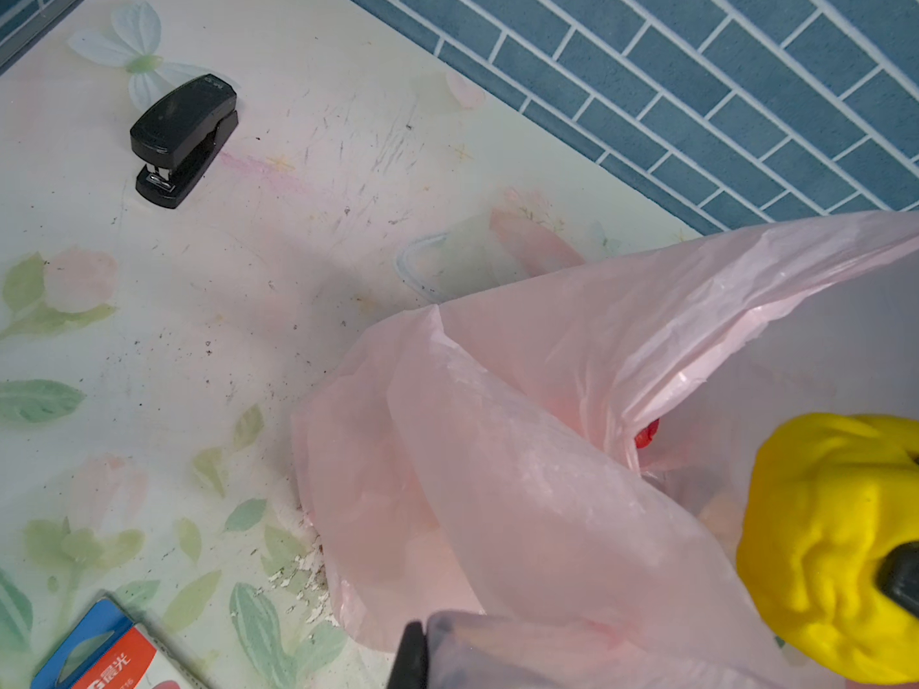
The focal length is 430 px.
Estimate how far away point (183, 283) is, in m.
0.31
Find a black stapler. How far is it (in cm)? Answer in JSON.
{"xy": [180, 134], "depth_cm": 30.0}
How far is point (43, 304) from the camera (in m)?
0.28
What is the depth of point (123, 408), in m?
0.27
